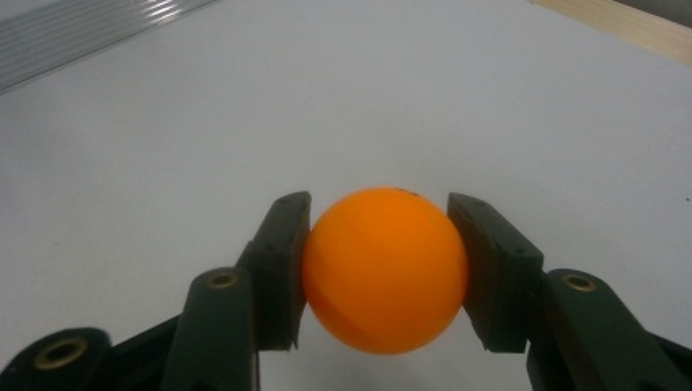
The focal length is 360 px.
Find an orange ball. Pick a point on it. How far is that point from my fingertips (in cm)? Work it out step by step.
Where the fingertips would meet: pixel (373, 216), depth ≈ 11.2 cm
Orange ball: pixel (385, 271), depth ≈ 7.1 cm
Ahead = object depth − fingertip depth = 7.1 − 11.2 = -4.1 cm
Right of the fingertips ≈ -0.1 cm
Down from the fingertips ≈ 0.9 cm
Straight-line distance = √(ahead² + right² + down²) = √((-4.1)² + (-0.1)² + 0.9²) = 4.2 cm
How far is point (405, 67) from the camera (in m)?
0.248
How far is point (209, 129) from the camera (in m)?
0.217
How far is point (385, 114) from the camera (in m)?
0.222
